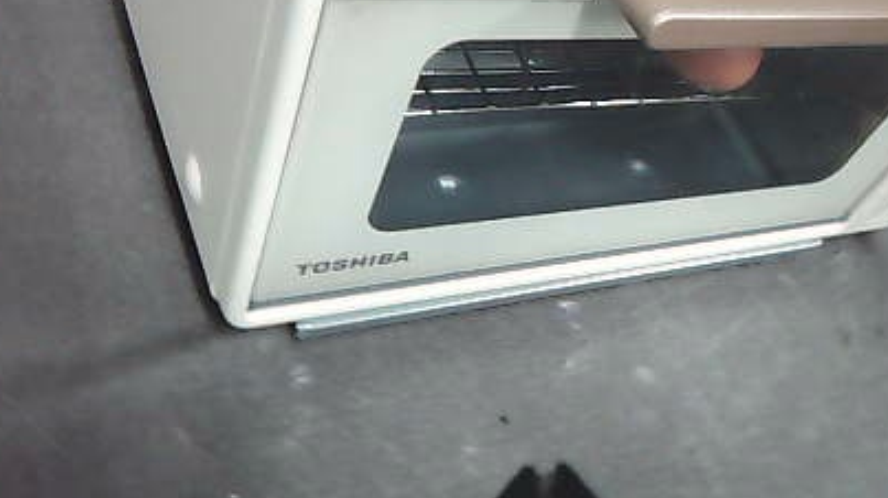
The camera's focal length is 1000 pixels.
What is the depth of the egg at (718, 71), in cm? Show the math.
True size ≈ 2.9 cm
Edges: (677, 71), (756, 71)
Apparent size = 756 − 677 = 79 px
Depth = focal length × true size / apparent size = 1000 × 2.9 / 79 = 36.7 cm
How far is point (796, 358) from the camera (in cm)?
47.2
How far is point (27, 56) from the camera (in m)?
0.42
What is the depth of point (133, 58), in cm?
44.3
